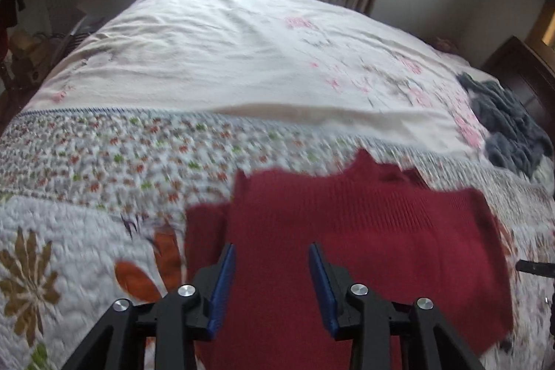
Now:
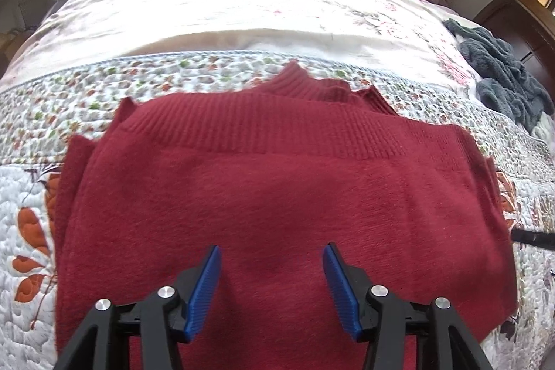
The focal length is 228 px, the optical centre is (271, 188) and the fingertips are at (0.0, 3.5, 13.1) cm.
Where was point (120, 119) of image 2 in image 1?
[242, 194]
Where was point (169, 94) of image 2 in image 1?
[270, 169]
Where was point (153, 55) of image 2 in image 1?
[239, 119]
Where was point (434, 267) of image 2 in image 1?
[448, 303]
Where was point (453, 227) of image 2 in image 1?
[462, 273]
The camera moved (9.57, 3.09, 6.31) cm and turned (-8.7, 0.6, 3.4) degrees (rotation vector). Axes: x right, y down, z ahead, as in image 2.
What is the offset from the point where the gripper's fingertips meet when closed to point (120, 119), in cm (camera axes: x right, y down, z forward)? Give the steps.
In image 1: (242, 194)
Lens distortion: too large to triangulate
Depth by eye ≈ 15.0 cm
Right of the camera ≈ -12.4 cm
Down from the camera ≈ -5.6 cm
From the fingertips = (right, down, depth) − fingertips = (-12.4, -5.6, 15.0) − (0.0, 3.5, 13.1) = (-12.4, -9.1, 1.9) cm
Between the fingers? no
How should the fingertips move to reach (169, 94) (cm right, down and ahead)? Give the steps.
In image 1: (270, 169)
Lens distortion: too large to triangulate
Depth by eye ≈ 18.1 cm
Right of the camera ≈ -9.4 cm
Down from the camera ≈ -8.6 cm
From the fingertips = (right, down, depth) − fingertips = (-9.4, -8.6, 18.1) − (0.0, 3.5, 13.1) = (-9.4, -12.1, 5.0) cm
Between the fingers? no
